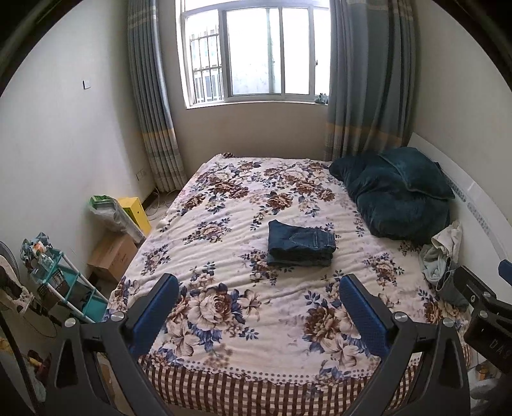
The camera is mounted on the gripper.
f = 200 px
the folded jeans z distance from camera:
77.3 cm
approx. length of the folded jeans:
28.4 cm
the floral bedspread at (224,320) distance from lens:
62.9 cm
